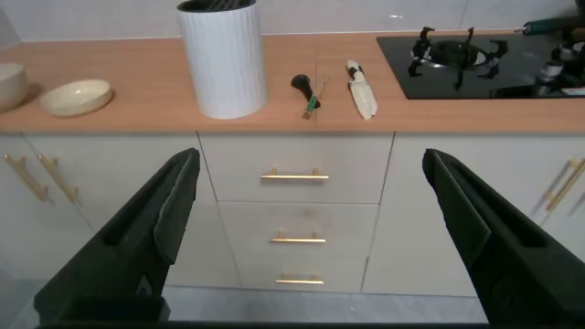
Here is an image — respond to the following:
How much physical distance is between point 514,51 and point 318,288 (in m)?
0.831

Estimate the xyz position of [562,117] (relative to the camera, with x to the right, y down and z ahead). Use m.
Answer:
(0.478, -0.081, 0.522)

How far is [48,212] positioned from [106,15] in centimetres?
63.2

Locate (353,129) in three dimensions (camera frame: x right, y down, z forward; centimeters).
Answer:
(10.9, -6.0, 52.2)

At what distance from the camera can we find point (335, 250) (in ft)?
2.556

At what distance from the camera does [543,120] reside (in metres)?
0.516

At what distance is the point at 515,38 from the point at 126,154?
1007 millimetres

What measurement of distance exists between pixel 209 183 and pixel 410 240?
499mm

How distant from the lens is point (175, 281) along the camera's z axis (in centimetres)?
95.1

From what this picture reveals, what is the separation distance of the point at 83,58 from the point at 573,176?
1.219 metres

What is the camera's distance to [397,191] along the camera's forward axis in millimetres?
626

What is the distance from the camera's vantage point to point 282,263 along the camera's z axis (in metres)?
0.830

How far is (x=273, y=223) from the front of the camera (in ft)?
2.352

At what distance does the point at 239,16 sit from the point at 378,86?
31.3 cm

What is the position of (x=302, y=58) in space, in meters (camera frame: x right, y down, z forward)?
(0.029, -0.264, 0.756)

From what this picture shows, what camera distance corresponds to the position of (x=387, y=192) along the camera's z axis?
63.0cm

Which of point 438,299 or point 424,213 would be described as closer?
point 424,213

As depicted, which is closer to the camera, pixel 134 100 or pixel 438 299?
pixel 134 100

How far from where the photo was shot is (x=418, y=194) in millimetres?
628

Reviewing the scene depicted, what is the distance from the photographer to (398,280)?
0.862 metres
